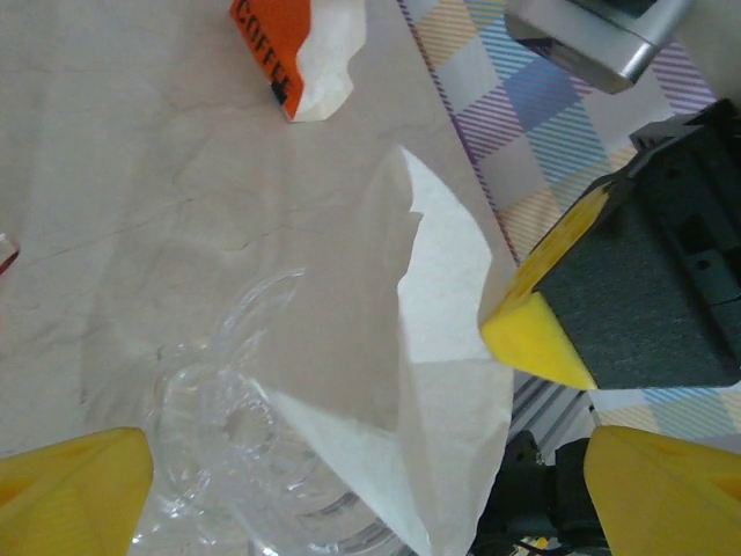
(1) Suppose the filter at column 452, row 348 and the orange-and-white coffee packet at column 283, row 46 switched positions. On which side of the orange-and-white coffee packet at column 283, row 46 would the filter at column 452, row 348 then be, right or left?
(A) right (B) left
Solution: (B) left
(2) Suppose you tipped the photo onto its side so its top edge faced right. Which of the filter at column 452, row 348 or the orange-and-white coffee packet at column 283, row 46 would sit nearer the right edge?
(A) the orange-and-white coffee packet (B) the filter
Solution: (A) the orange-and-white coffee packet
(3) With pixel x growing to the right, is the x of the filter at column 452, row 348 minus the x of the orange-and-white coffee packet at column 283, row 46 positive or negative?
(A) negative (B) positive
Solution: (B) positive
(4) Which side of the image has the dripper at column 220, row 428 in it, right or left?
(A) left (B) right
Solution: (A) left
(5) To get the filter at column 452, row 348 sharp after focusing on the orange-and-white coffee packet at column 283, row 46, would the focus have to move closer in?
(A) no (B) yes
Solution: (B) yes
